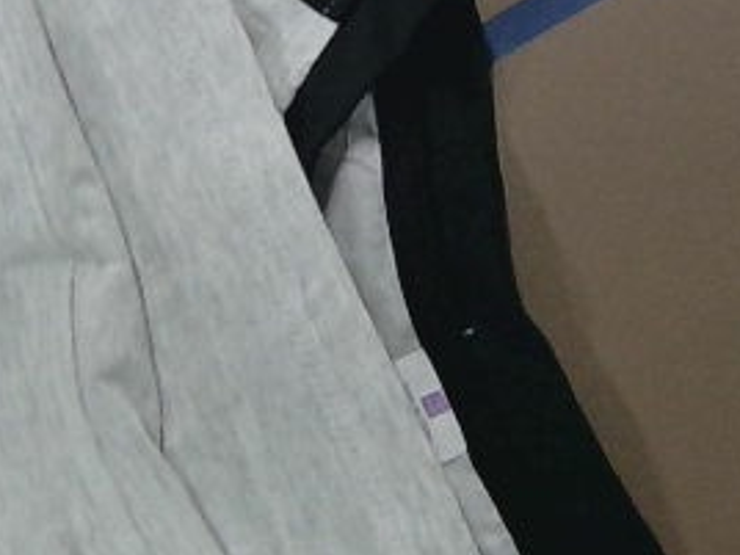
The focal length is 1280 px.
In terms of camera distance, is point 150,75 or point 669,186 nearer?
point 669,186

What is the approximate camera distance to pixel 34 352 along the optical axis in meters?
0.33

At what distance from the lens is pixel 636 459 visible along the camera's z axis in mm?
287

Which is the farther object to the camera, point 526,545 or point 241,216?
point 241,216

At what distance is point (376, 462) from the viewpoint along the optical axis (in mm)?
300

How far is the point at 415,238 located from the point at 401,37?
0.05 m

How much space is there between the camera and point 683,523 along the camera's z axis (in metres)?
0.28

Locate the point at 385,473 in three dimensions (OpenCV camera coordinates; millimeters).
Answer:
(4, 45, 299)

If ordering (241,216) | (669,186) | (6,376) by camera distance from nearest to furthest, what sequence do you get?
(669,186) → (241,216) → (6,376)

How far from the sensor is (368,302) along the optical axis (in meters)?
0.31

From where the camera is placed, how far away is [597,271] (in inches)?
11.45

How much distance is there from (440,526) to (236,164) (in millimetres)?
99

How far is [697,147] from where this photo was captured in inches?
11.20

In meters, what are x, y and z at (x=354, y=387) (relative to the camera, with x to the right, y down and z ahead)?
(-0.004, 0.025, 0.301)

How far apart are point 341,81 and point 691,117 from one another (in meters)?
0.08

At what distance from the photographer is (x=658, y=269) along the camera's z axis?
0.941 ft

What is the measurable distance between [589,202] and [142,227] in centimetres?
11.3

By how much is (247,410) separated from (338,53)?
8.9cm

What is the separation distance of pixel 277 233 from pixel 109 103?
0.06 meters

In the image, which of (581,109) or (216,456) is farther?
(216,456)

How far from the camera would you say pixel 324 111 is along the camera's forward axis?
12.16 inches

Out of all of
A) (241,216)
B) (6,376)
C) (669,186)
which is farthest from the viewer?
(6,376)

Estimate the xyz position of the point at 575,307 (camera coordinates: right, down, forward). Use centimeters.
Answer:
(4.7, 0.7, 29.2)
